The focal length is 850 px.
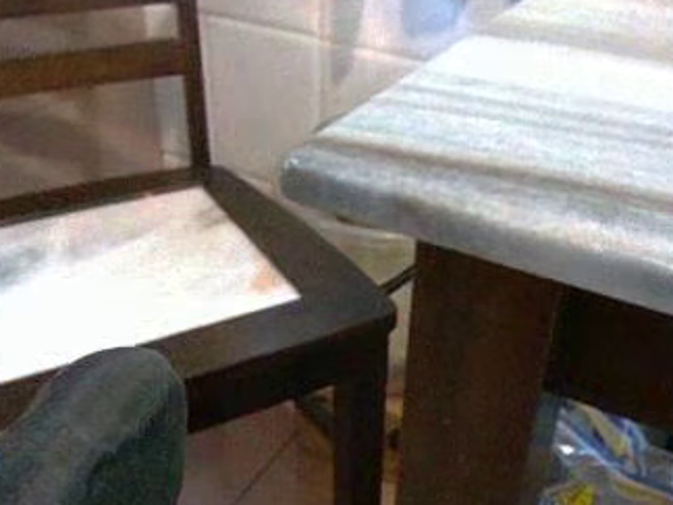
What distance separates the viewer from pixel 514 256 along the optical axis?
283 mm

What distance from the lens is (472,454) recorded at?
1.246 feet

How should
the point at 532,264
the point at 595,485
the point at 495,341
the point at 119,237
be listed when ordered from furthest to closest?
the point at 119,237 → the point at 595,485 → the point at 495,341 → the point at 532,264

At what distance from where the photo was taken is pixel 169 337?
0.730 meters

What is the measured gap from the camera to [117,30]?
99.9 cm

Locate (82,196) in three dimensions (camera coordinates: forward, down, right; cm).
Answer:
(93.5, -5.7, -26.8)

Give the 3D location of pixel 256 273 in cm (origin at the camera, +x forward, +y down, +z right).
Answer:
(81.7, 2.1, -7.4)

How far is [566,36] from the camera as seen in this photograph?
443mm

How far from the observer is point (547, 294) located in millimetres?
322

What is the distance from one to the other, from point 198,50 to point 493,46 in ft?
1.963

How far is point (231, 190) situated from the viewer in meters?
0.945

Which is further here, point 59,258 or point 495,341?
point 59,258

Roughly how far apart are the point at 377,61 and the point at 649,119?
0.776m

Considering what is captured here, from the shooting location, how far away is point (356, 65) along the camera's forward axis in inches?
43.98

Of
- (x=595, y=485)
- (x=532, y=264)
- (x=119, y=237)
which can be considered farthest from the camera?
(x=119, y=237)

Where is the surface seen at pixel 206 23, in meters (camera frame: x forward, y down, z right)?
(1.207, -0.307, -0.172)

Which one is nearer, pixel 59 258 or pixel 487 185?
pixel 487 185

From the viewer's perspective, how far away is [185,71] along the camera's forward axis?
0.968 m

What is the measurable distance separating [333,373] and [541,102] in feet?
1.453

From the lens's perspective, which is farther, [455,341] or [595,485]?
[595,485]

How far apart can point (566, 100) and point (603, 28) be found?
0.117 meters

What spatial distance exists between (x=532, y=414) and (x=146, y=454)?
28.8 centimetres

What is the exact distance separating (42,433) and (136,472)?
0.40 inches
